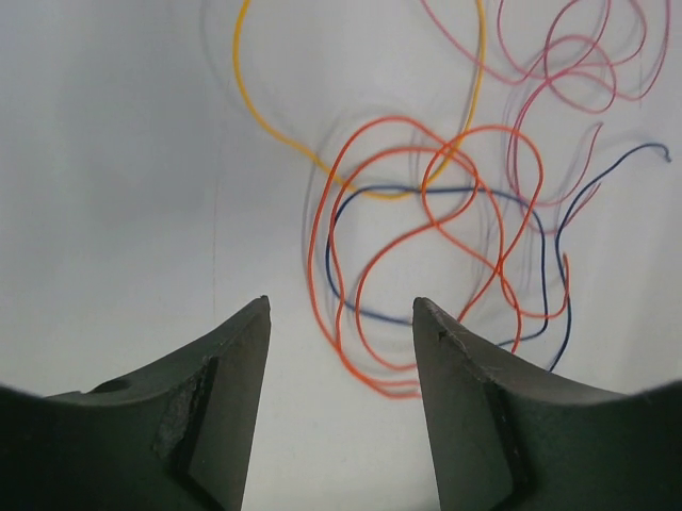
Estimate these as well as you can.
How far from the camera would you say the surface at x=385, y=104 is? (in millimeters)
Around 206 mm.
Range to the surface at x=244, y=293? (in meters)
Around 0.201 m.
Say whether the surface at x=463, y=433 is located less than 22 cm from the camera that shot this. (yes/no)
Yes.
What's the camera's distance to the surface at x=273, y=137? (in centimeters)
Around 19.0 cm.
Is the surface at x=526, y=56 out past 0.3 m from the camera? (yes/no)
No.
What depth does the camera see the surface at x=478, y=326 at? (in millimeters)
Around 259 mm.
